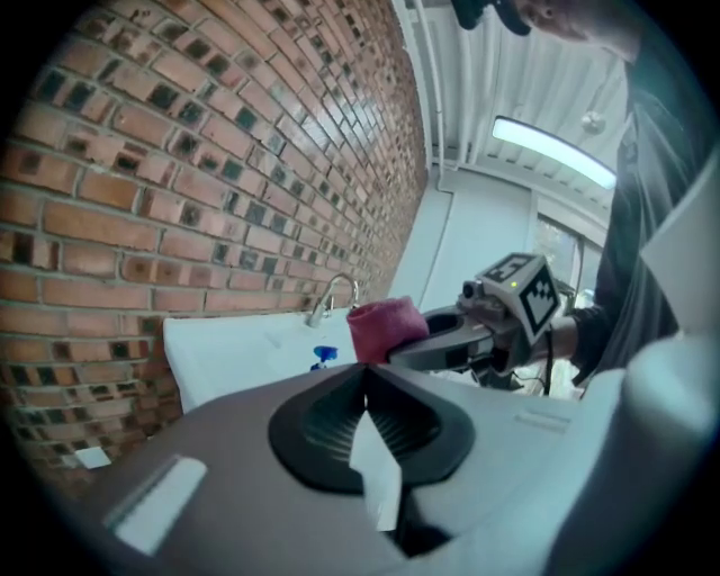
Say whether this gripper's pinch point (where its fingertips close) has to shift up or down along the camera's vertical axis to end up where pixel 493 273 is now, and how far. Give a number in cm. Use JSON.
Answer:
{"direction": "up", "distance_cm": 6.6}

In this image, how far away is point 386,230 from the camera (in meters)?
1.213

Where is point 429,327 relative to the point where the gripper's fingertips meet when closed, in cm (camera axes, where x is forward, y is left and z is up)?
(9.1, -7.7, -0.1)

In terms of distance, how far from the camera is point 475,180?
1.725m

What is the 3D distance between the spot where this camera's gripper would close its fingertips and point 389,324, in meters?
0.056

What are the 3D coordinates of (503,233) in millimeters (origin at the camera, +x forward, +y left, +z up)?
(1574, -1632, 594)

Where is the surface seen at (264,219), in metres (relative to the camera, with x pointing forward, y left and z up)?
(0.399, 0.257, 0.173)

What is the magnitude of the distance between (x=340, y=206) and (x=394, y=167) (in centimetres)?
60.2

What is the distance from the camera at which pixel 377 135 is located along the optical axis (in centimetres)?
66.8

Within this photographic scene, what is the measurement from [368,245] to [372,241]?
0.220ft

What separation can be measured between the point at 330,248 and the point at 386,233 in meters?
0.664

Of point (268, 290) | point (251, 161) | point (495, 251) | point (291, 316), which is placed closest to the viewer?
point (251, 161)

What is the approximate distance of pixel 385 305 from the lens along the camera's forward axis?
16.7 centimetres

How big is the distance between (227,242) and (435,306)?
184.8 cm

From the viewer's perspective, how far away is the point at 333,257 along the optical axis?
751mm

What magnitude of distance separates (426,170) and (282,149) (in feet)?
6.380

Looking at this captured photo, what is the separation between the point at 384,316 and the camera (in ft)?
0.535

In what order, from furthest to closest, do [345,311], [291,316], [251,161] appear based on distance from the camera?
[345,311] → [291,316] → [251,161]

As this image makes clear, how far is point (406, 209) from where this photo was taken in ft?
4.903

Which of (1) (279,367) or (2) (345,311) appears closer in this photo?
(1) (279,367)

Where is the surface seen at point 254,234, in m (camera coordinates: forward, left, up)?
(0.390, 0.278, 0.131)

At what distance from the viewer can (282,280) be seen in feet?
1.752

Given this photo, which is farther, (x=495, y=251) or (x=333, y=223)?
(x=495, y=251)

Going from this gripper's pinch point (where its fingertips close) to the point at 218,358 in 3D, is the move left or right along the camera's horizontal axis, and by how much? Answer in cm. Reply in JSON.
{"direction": "left", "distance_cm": 32.6}

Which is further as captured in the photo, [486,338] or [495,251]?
[495,251]

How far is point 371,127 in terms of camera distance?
606 mm

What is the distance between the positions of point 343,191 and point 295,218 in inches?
10.53
